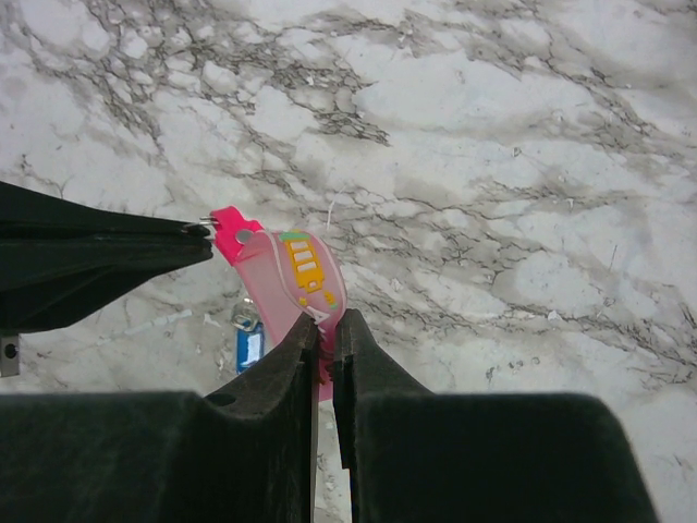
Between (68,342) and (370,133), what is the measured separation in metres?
0.319

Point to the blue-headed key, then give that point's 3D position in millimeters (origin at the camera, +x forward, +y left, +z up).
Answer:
(249, 344), at (350, 82, -66)

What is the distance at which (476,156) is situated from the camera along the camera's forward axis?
0.349 meters

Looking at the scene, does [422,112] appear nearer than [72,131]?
Yes

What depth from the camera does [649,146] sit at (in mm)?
335

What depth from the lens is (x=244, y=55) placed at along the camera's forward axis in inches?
15.06

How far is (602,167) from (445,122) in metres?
0.129

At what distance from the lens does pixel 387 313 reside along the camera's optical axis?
343 millimetres

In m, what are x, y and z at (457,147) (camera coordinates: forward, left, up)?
(0.352, -0.088, 0.095)

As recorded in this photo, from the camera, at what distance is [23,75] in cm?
40.6

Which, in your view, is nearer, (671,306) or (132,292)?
(671,306)

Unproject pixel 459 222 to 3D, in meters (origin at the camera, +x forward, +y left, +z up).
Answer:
(0.345, -0.087, 0.033)

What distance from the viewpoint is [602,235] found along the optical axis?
0.332 metres

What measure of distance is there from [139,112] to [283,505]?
16.18 inches

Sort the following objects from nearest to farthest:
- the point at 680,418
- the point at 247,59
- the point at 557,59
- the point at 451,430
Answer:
the point at 451,430, the point at 680,418, the point at 557,59, the point at 247,59

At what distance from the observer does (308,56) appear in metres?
0.375

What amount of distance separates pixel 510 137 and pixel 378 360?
0.307m

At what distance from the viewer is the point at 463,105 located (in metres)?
0.355
